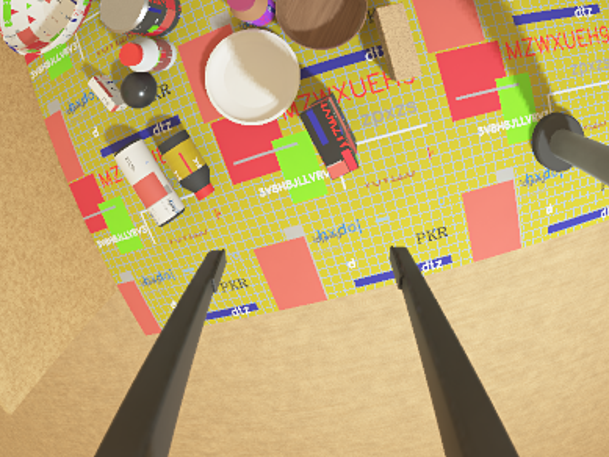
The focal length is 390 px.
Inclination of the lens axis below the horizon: 66°
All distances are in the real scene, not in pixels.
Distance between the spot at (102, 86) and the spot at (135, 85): 0.072 m
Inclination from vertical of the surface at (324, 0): 90°
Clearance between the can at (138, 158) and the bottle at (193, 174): 0.021 m
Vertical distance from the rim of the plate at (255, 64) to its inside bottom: 0.015 m
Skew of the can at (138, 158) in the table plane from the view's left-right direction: 59°
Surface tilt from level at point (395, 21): 0°
